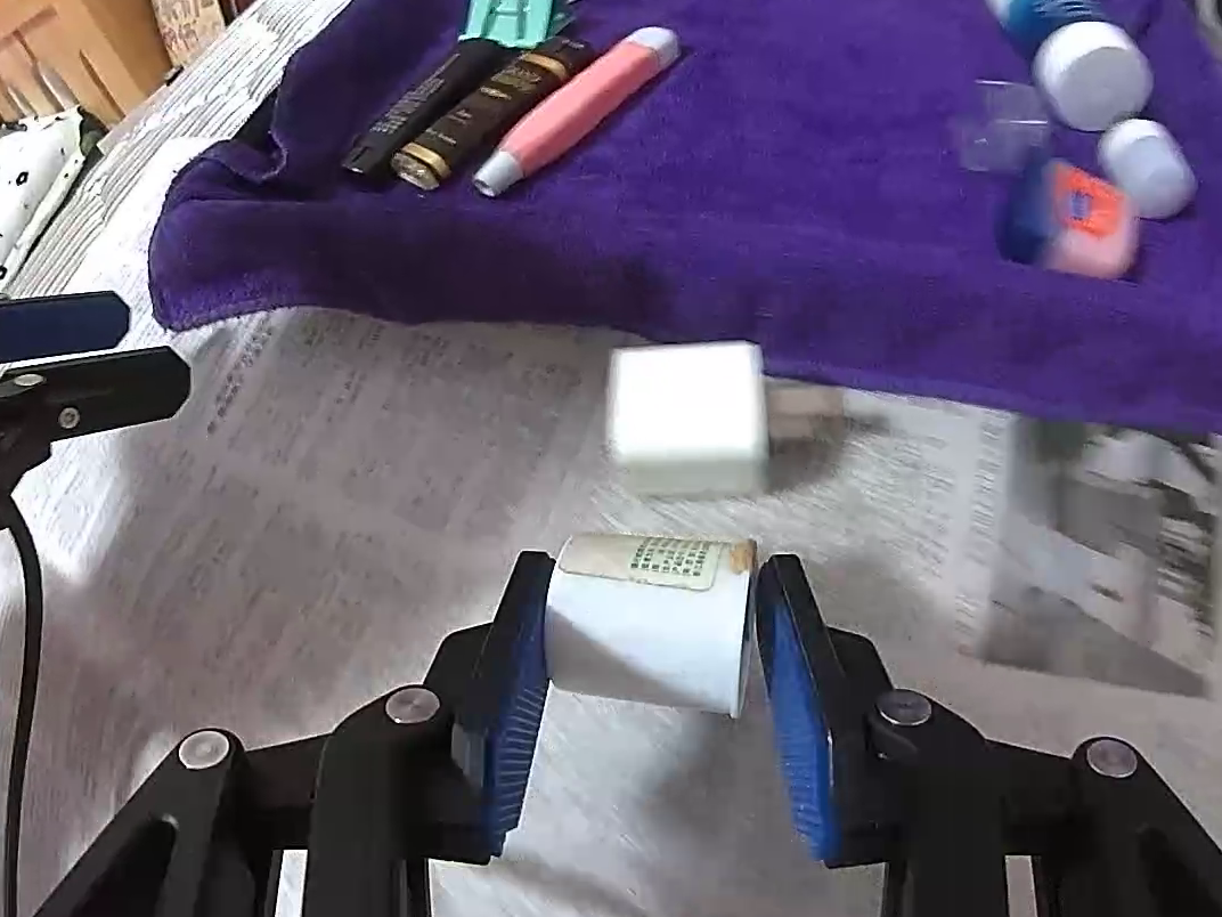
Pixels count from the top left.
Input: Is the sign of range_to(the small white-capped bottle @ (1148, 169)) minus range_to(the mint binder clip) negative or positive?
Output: Negative.
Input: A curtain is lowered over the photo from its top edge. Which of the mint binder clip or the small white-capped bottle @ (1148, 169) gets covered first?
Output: The mint binder clip.
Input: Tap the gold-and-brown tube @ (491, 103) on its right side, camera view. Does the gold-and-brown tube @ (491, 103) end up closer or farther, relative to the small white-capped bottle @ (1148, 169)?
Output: Farther.
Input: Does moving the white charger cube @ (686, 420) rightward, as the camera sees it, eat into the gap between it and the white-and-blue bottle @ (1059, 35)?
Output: Yes.
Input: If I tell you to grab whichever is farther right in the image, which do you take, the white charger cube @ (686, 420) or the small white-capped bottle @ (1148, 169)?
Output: The small white-capped bottle.
